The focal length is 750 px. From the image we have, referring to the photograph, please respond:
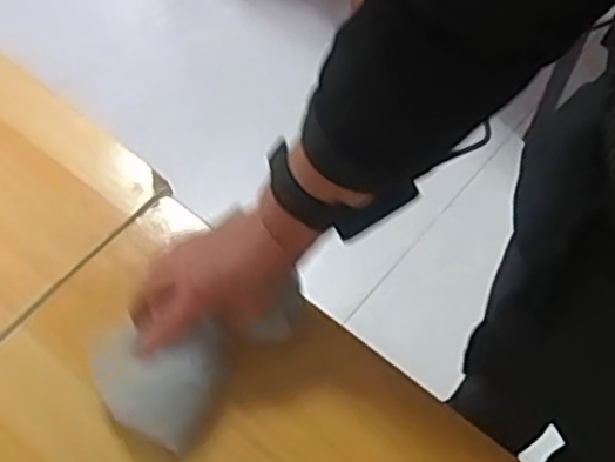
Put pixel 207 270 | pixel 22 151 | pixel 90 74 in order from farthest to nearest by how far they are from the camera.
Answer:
pixel 90 74 → pixel 22 151 → pixel 207 270

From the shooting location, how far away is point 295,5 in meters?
1.65

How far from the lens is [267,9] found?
1622 millimetres

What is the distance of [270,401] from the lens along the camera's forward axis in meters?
0.56

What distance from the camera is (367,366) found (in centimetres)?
57.6

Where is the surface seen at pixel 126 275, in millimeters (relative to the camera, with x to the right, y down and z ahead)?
(-142, 34, 618)

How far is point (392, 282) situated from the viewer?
131.0cm

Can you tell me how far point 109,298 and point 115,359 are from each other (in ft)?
0.23

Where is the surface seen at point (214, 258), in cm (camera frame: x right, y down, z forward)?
(-6.3, 1.8, 53.2)

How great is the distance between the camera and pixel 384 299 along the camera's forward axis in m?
1.31

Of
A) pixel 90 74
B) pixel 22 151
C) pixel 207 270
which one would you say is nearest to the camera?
pixel 207 270

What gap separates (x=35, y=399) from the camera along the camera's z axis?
57.0 cm

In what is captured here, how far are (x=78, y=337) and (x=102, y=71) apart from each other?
965mm

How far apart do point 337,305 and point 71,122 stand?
711 mm

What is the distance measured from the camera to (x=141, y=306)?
1.803 feet

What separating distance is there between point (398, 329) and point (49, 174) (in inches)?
30.50

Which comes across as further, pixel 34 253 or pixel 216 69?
pixel 216 69

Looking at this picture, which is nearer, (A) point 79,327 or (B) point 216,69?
(A) point 79,327

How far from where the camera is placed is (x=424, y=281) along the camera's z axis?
1311 mm

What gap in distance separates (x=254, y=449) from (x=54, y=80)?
40.98 inches

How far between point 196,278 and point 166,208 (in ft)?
0.42

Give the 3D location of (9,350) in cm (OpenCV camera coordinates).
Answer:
(-21.5, 8.6, 58.4)

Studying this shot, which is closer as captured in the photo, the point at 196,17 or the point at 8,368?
the point at 8,368
